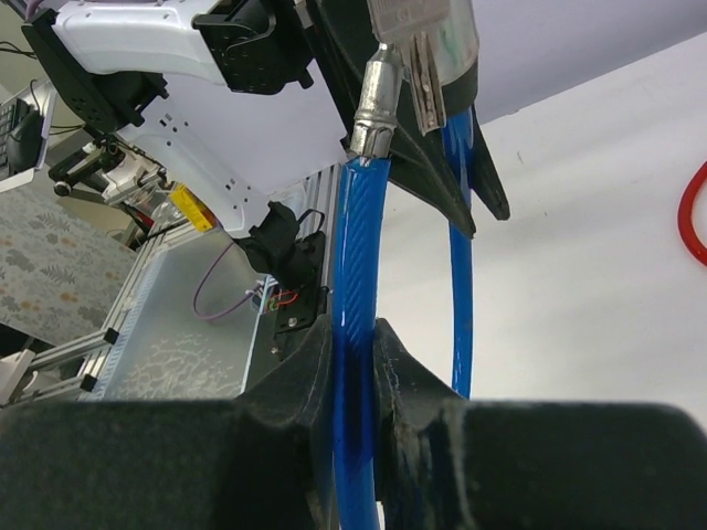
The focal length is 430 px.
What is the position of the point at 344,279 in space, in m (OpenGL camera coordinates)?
(-0.004, -0.003, -0.117)

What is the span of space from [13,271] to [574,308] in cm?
230.2

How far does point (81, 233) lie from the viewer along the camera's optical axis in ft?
7.38

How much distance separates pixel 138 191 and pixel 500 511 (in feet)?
5.09

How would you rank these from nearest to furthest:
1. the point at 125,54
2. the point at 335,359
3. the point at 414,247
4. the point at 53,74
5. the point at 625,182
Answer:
1. the point at 335,359
2. the point at 125,54
3. the point at 53,74
4. the point at 625,182
5. the point at 414,247

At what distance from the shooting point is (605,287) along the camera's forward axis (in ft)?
1.51

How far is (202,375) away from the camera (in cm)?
68.2

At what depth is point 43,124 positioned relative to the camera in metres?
0.69

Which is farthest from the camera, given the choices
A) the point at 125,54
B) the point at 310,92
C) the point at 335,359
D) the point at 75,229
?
the point at 75,229

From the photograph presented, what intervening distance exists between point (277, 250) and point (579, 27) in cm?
60.0

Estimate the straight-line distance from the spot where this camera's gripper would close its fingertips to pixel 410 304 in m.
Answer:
0.43

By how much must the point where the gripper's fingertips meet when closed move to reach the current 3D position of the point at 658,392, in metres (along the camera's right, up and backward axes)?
(0.267, -0.090, -0.228)

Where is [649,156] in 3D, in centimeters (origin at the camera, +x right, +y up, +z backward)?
(36.8, 14.4, -54.0)

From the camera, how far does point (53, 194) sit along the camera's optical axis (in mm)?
2213

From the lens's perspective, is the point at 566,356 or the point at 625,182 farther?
the point at 625,182

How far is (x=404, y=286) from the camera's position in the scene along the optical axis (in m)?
0.60

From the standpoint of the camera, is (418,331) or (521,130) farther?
(521,130)

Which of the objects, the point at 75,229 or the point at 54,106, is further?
the point at 75,229

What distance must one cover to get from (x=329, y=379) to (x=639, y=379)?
0.40 metres

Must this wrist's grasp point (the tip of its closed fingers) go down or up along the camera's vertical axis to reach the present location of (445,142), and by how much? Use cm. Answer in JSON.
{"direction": "up", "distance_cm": 7.5}

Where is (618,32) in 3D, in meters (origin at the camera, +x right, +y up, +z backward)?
(0.423, 0.386, -0.694)

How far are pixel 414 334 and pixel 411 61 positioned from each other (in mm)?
439

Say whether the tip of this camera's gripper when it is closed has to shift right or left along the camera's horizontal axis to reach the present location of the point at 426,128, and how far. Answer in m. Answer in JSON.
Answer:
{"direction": "right", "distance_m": 0.024}

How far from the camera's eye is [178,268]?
3.093 feet

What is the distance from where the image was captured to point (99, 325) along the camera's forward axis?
6.997ft

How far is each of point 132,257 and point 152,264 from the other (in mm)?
1636

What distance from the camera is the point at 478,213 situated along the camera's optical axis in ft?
2.03
